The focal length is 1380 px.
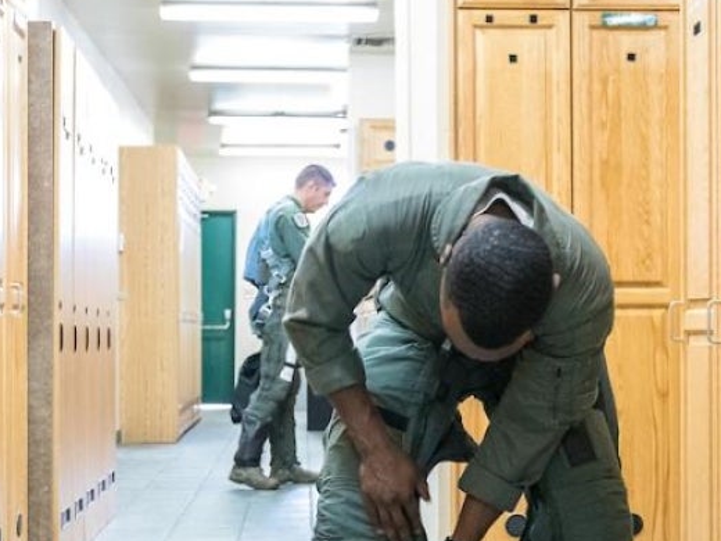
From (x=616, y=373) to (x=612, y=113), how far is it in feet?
3.10

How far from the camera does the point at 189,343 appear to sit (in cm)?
1292

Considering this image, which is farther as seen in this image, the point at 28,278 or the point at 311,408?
the point at 311,408

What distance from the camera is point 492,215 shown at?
222 centimetres

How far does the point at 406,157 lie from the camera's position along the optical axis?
618 centimetres

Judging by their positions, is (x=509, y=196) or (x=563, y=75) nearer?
(x=509, y=196)

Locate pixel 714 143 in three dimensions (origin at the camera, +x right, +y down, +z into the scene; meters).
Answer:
(0.92, -0.33, 3.57)

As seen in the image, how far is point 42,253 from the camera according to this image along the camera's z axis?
5.56 meters

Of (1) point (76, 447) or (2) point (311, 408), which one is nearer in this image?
(1) point (76, 447)

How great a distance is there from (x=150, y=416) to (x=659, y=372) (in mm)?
7197

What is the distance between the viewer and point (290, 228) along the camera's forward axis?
8.21 m

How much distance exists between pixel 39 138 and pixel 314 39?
6.86m

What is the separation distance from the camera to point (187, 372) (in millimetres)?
12929

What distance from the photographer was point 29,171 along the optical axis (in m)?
5.60

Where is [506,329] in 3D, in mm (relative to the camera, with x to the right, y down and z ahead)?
(222, 89, 2087)

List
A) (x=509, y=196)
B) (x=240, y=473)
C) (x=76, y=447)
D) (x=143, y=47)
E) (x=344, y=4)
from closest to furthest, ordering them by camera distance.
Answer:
(x=509, y=196) < (x=76, y=447) < (x=240, y=473) < (x=344, y=4) < (x=143, y=47)

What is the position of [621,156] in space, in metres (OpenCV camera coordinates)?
(0.94, -0.41, 4.97)

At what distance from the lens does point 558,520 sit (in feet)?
8.33

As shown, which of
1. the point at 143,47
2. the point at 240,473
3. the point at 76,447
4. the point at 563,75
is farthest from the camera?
the point at 143,47

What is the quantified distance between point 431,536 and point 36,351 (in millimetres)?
1796

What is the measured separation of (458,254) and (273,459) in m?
6.49

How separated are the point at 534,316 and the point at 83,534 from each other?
4395mm

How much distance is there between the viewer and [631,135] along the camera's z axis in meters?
4.98
